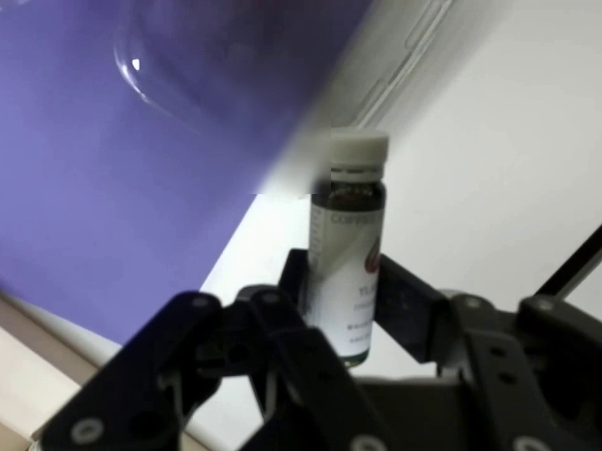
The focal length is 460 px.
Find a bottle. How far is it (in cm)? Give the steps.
Position in the image: (346, 220)
Opposite edges: (309, 244), (380, 249)
Span in the image = sqrt((380 - 309)^2 + (249 - 244)^2) = 71 px
Physical span: about 2.3 cm
Depth = focal length * physical span / span in the image = 460 * 2.3 / 71 = 14.9 cm
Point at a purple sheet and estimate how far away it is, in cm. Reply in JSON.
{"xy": [73, 190], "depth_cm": 27.6}
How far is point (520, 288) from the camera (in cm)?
30.2
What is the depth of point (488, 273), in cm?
29.8
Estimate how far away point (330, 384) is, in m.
0.09
